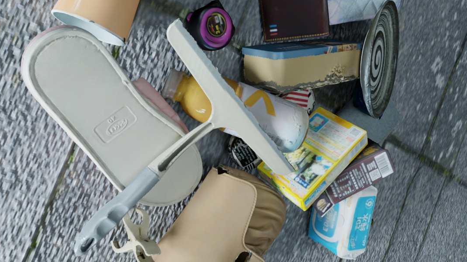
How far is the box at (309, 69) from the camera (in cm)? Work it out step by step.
Opposite edges: (243, 70), (360, 60)
Real size ≈ 16.7 cm
Size in pixels = √((360 - 243)² + (70 - 60)²) = 117 px
Focal length ≈ 400 px
Depth = focal length × real size / size in pixels = 400 × 16.7 / 117 = 57.1 cm
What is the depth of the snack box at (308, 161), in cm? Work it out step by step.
Opposite edges: (351, 122), (283, 194)
Real size ≈ 14.0 cm
Size in pixels = √((351 - 283)² + (194 - 122)²) = 99 px
Depth = focal length × real size / size in pixels = 400 × 14.0 / 99 = 56.6 cm
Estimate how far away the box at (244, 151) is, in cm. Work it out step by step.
Opposite edges: (234, 163), (311, 89)
Real size ≈ 15.7 cm
Size in pixels = √((311 - 234)² + (163 - 89)²) = 107 px
Depth = focal length × real size / size in pixels = 400 × 15.7 / 107 = 58.7 cm
